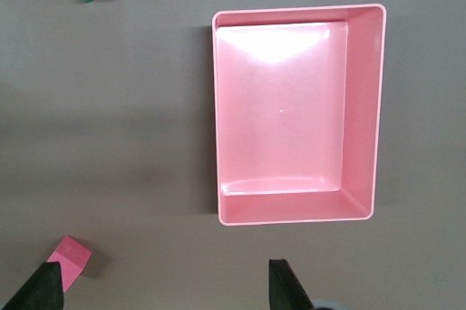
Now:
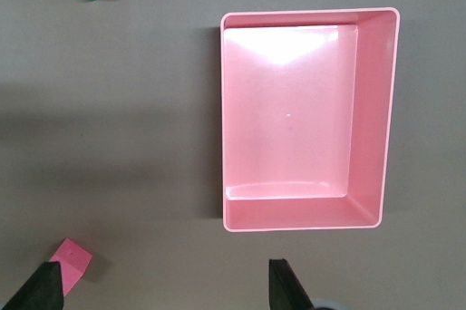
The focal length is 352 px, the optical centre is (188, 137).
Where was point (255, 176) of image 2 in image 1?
[250, 171]
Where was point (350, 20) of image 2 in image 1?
[339, 17]
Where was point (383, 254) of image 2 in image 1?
[377, 246]
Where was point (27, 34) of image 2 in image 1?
[25, 36]
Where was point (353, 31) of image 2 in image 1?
[342, 28]
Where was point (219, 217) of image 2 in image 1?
[215, 212]
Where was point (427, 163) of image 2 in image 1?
[418, 156]
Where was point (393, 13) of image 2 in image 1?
[380, 9]
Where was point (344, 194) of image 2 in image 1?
[338, 188]
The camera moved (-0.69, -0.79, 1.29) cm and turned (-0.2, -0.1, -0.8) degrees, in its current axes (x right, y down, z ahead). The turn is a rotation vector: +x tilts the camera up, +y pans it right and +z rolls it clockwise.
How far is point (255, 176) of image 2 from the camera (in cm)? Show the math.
Match in image 1: (250, 171)
Lens distortion: small
With the camera's turn undone = (250, 171) rotated by (0.2, 0.1, 0.8) degrees = (250, 171)
Parallax in x = 250 - 255 = -5 px, too small to triangulate
Estimated depth ≈ 62.3 cm
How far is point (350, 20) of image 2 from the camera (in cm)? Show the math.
Match in image 1: (339, 17)
Lens distortion: small
With the camera's turn undone = (339, 17) rotated by (0.2, 0.1, 0.8) degrees = (342, 18)
Parallax in x = 342 - 350 = -8 px, too small to triangulate
Estimated depth ≈ 53.6 cm
